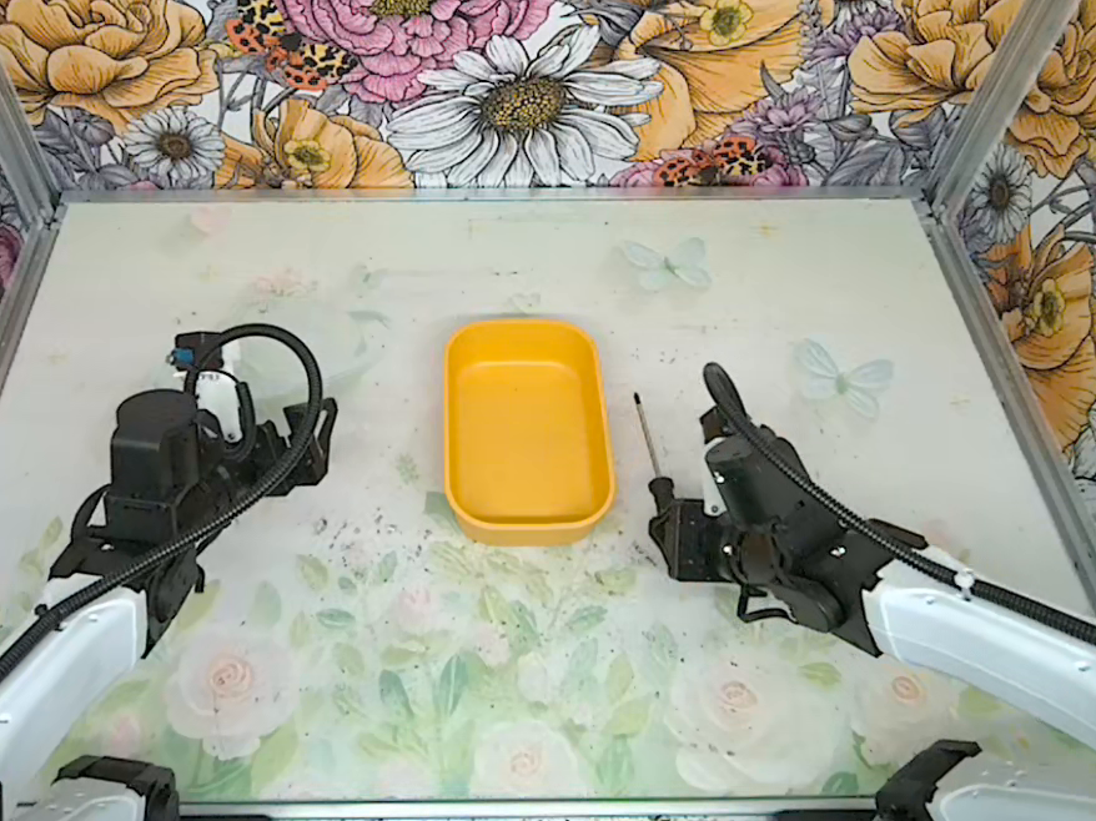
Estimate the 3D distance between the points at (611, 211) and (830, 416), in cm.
38.6
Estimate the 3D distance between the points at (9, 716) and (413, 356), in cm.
65.4
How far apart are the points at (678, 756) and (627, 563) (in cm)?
17.6
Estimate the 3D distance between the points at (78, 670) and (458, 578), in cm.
43.6
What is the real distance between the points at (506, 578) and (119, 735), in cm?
36.7
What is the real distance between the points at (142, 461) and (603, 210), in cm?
75.7
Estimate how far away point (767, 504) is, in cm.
69.3
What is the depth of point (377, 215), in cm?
123.6
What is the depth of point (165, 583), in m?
0.638
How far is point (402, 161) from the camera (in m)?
1.246
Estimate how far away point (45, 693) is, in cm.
51.1
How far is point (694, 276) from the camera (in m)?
1.160
